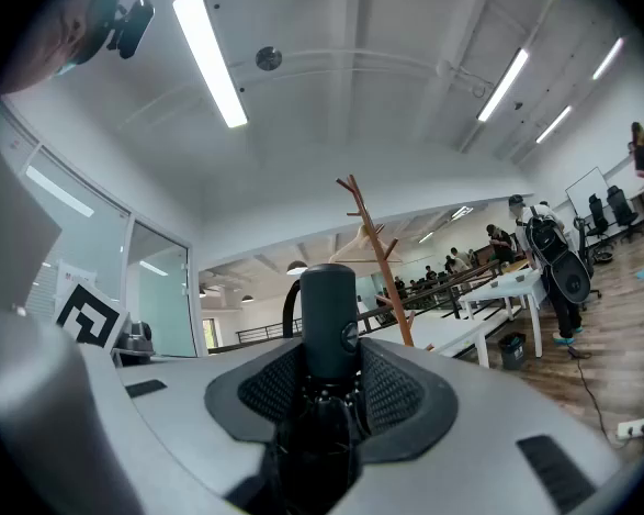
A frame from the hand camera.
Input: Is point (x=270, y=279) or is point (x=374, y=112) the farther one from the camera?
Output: point (x=270, y=279)
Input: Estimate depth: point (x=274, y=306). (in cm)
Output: 625 centimeters
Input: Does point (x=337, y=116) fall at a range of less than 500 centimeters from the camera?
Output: yes
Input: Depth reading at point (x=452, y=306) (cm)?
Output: 189 centimeters
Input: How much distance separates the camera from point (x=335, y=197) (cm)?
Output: 235 centimeters
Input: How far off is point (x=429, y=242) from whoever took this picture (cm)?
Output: 592 centimeters
